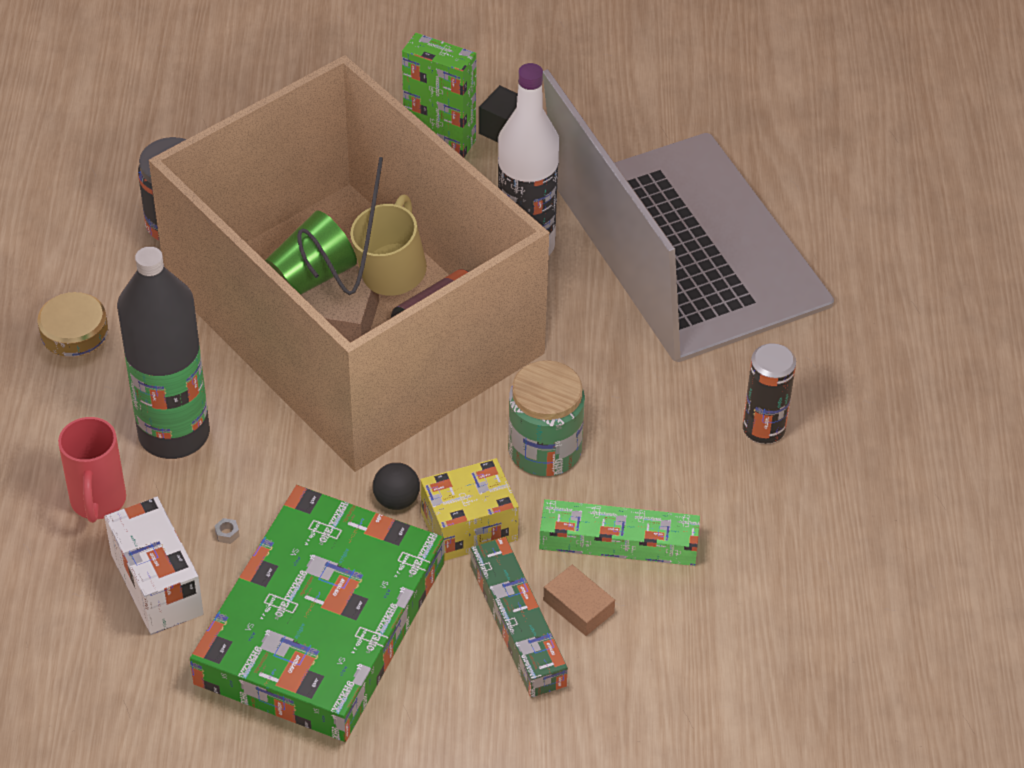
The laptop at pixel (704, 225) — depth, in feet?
10.6
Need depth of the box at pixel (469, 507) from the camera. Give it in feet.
9.3
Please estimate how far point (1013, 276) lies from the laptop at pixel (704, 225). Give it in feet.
1.3
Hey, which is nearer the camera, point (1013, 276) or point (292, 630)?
point (292, 630)
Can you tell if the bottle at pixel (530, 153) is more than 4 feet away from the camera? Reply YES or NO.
YES
